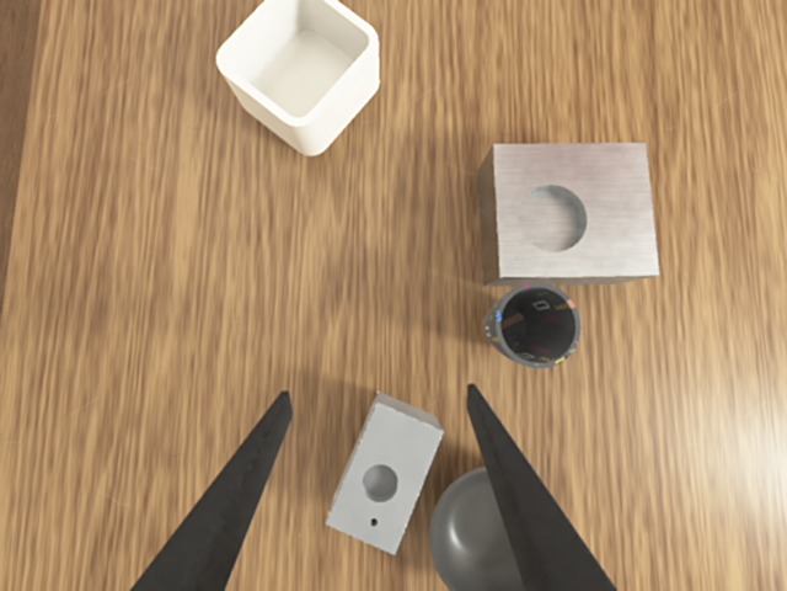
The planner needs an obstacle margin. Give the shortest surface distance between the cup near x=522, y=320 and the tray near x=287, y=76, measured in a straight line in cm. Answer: 17.7 cm.
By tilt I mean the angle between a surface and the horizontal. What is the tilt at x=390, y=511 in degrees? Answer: 0 degrees.
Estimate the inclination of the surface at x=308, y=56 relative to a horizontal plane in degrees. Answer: 0 degrees.
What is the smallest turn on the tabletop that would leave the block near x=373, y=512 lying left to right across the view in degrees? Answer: 67 degrees.
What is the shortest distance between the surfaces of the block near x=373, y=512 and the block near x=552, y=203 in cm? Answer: 10.6 cm.
